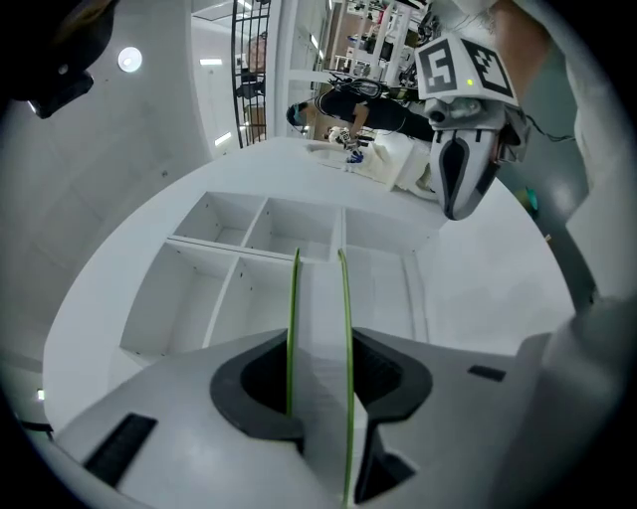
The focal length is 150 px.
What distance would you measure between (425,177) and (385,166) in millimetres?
402

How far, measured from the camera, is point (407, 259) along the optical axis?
0.798m

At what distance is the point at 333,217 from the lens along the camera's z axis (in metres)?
0.635

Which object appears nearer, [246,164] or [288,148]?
[246,164]

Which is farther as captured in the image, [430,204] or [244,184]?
[430,204]

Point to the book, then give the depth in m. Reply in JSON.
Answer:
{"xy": [318, 338], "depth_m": 0.081}

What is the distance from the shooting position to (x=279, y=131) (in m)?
3.173

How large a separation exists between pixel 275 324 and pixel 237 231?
534mm

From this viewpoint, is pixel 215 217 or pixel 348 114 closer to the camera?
pixel 215 217

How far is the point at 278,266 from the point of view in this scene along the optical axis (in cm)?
44.3

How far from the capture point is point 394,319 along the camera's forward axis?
2.026 ft

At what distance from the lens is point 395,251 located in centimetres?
81.4

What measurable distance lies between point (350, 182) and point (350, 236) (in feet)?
2.284

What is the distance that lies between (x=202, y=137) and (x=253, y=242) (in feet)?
17.901

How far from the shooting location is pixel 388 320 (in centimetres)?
61.3

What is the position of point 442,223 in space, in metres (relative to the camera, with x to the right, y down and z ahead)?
(1.098, -0.265, 1.093)

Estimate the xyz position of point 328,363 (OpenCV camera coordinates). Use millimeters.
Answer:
(6, 62, 73)

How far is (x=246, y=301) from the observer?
1.668 feet
